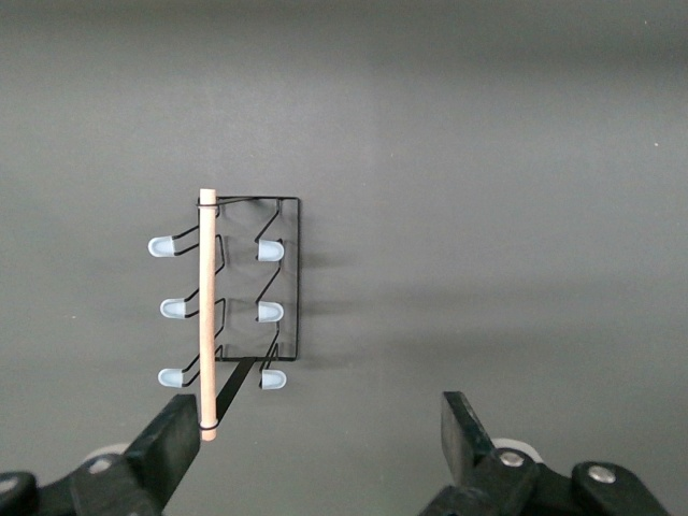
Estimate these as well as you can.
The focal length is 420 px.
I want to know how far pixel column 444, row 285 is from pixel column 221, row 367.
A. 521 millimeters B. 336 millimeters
B. 336 millimeters
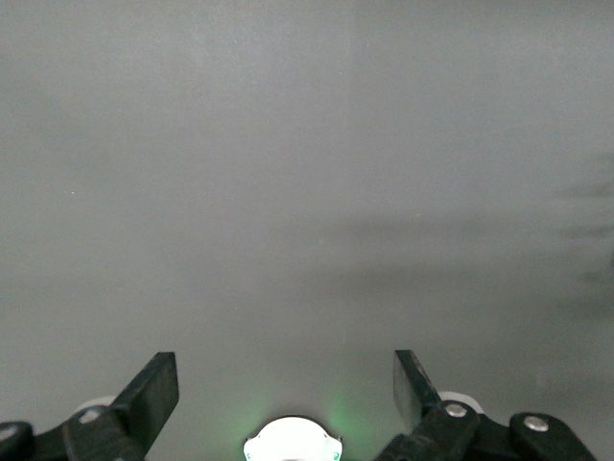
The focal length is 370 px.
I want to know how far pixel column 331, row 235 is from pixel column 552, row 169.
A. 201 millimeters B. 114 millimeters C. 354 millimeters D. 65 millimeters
C. 354 millimeters
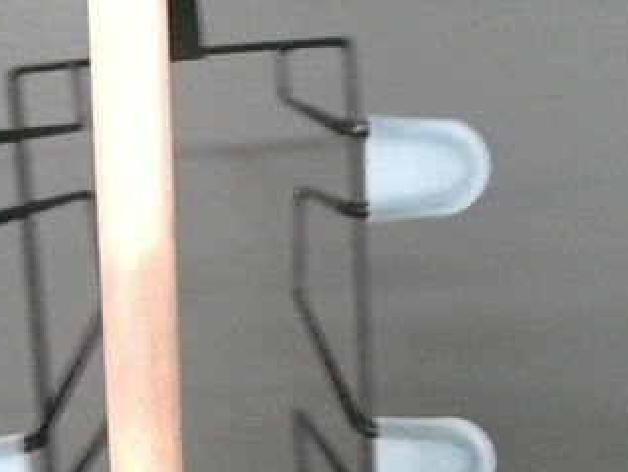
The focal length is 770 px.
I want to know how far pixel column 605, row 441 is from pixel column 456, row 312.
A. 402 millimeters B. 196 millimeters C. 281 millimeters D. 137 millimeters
D. 137 millimeters
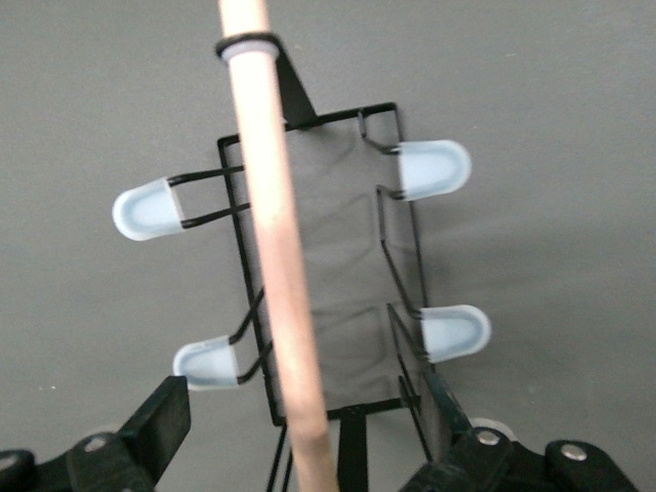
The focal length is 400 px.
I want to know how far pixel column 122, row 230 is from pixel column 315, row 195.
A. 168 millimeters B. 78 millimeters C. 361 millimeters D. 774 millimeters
A. 168 millimeters
